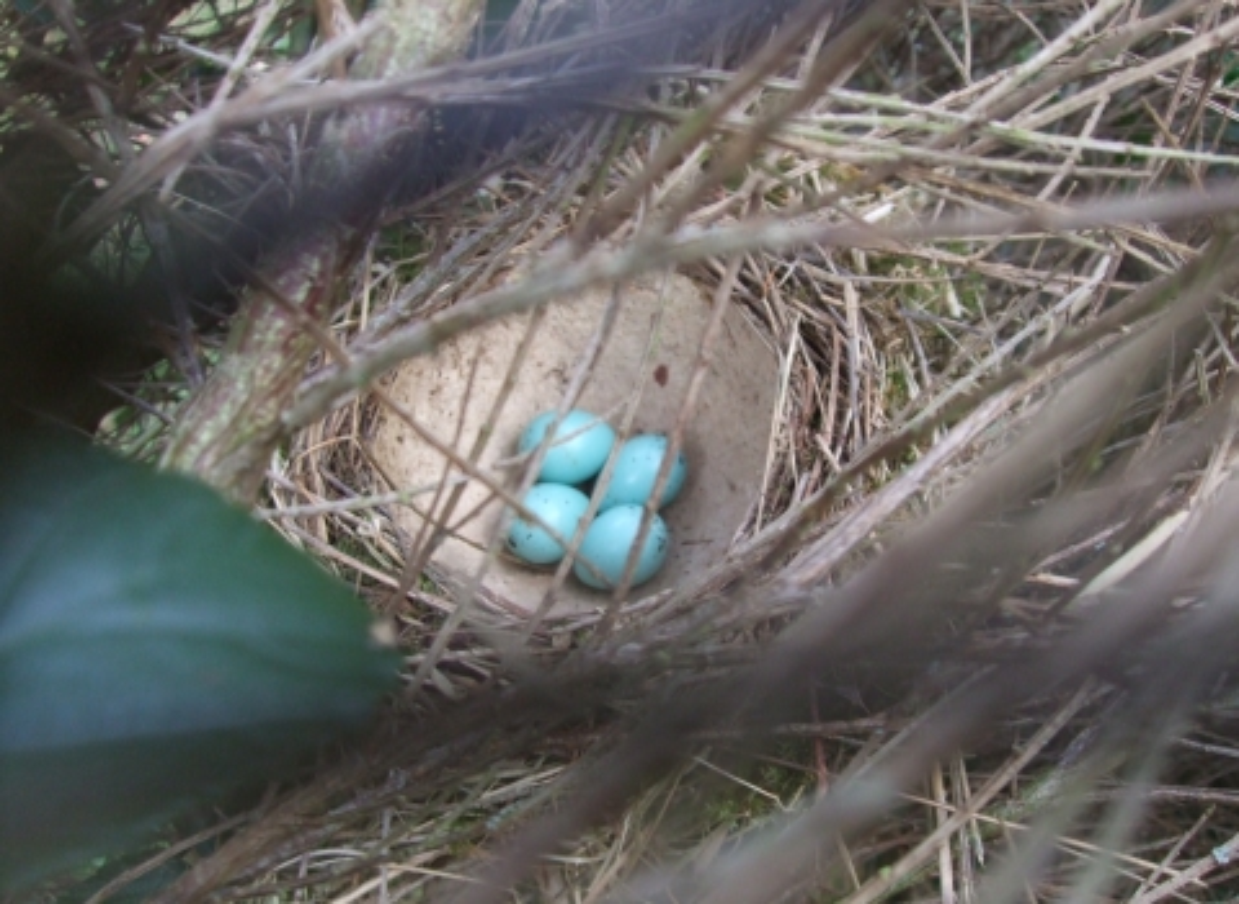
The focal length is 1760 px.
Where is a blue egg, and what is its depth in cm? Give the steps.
Pixel: (571, 445)
Edge pixels: (522, 445), (613, 445)
Apparent span = 613 − 522 = 91 px
Actual span ≈ 2.3 cm
Depth = focal length × actual span / apparent span = 1760 × 2.3 / 91 = 44.5 cm
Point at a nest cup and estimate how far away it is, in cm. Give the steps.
Pixel: (613, 393)
Edge pixels: (385, 471), (778, 378)
Apparent span = √((778 − 385)² + (471 − 378)²) = 404 px
Actual span ≈ 10.4 cm
Depth = focal length × actual span / apparent span = 1760 × 10.4 / 404 = 45.3 cm
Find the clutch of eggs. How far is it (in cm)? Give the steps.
Pixel: (615, 504)
Edge pixels: (566, 414), (631, 585)
Apparent span = √((631 − 566)² + (585 − 414)²) = 183 px
Actual span ≈ 4.5 cm
Depth = focal length × actual span / apparent span = 1760 × 4.5 / 183 = 43.3 cm
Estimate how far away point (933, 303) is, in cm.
42.4
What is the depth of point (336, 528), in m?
0.409
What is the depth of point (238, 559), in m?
0.267
